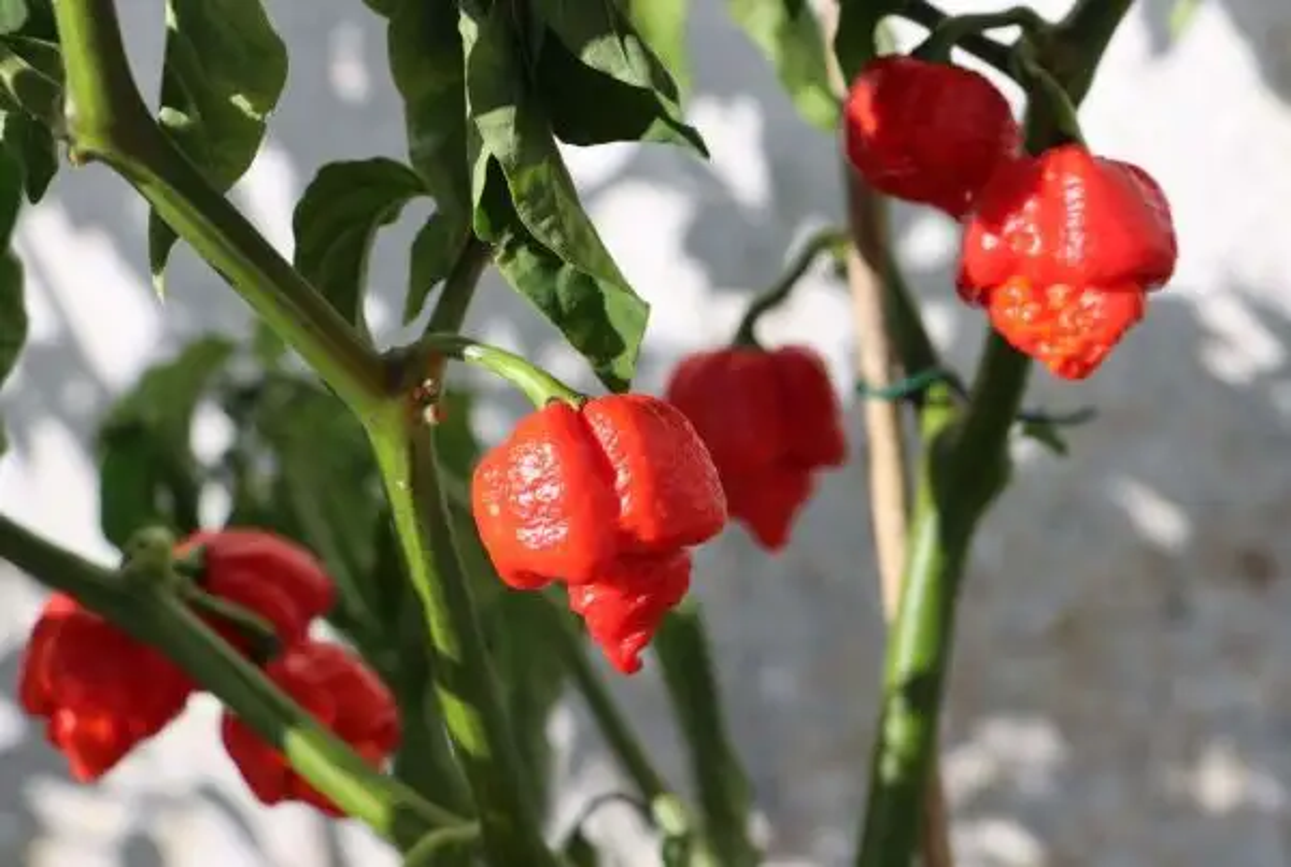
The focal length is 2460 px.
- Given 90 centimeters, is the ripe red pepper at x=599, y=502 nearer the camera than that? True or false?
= True
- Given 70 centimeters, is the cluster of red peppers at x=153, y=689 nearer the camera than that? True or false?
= True
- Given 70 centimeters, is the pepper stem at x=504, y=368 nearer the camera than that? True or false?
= True
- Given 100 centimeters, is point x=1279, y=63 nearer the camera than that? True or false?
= True
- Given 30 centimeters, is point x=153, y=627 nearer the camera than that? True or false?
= False
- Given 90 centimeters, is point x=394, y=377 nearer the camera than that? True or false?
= True
